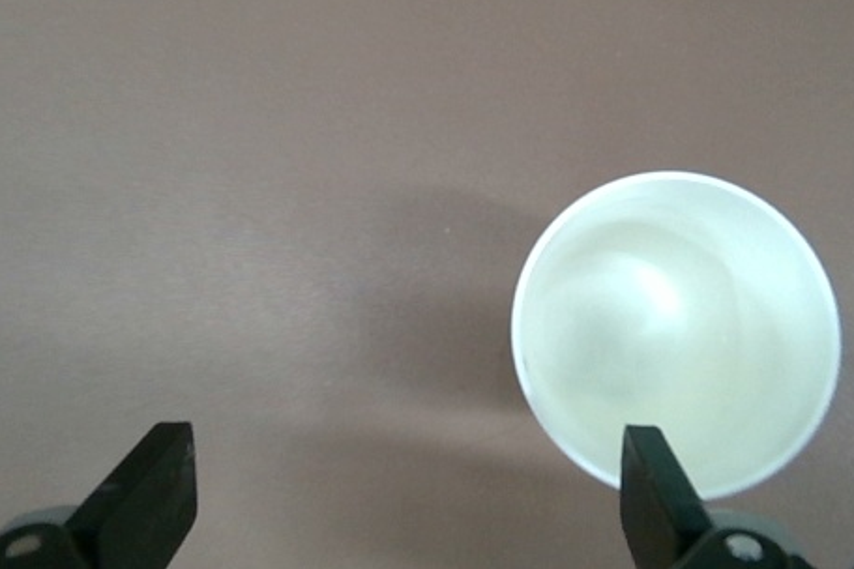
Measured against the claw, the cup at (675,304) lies right.
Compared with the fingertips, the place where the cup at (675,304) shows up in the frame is higher.
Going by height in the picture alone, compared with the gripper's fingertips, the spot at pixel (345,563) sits lower.
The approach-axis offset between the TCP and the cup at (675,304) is 9 cm.
